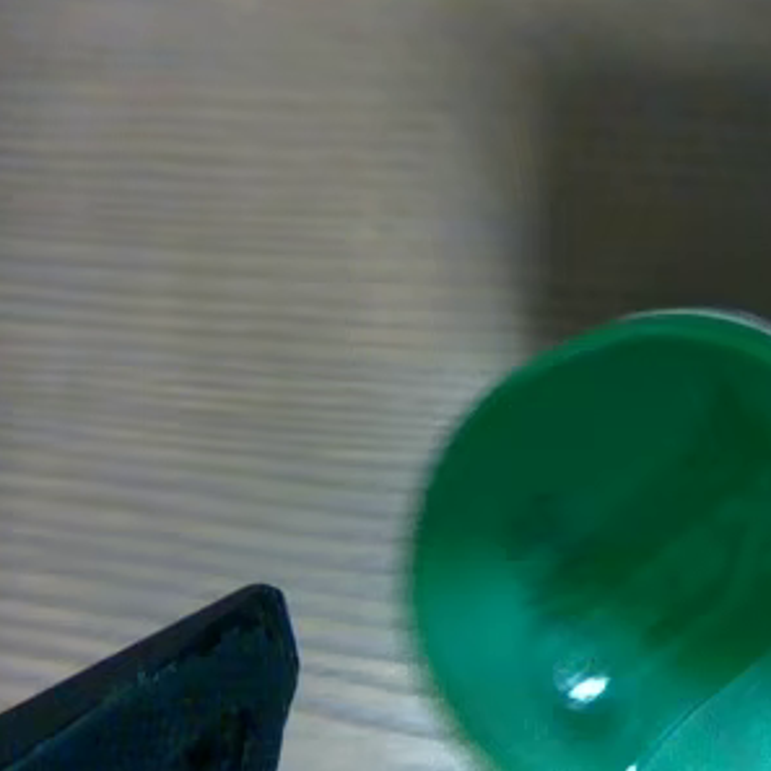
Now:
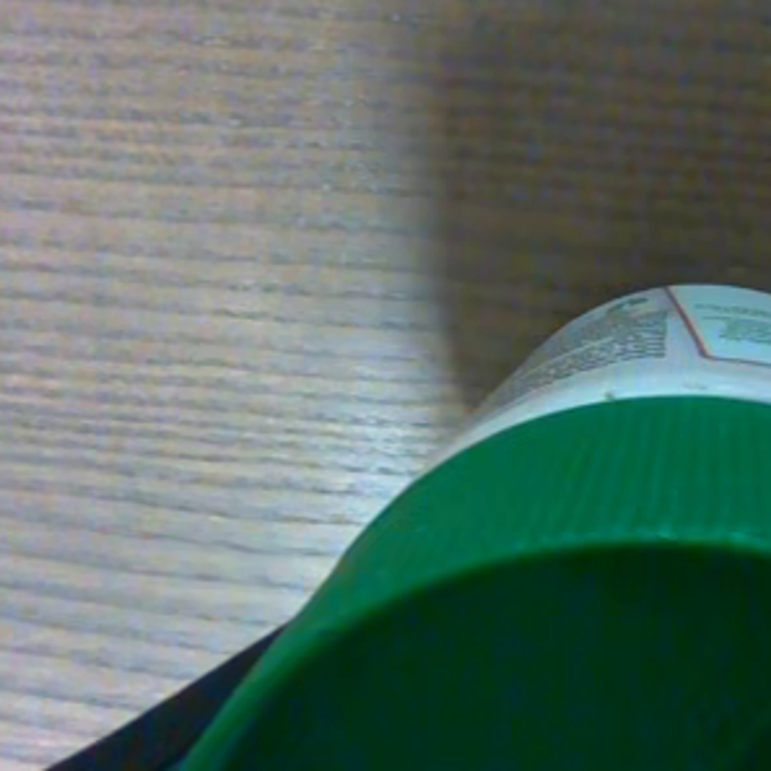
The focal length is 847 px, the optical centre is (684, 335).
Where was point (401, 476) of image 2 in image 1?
hidden
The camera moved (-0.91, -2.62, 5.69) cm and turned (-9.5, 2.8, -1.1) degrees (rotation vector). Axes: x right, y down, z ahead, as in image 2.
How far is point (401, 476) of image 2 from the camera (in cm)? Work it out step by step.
Same point in image 1: hidden, so can't triangulate
Depth ≈ 13.1 cm
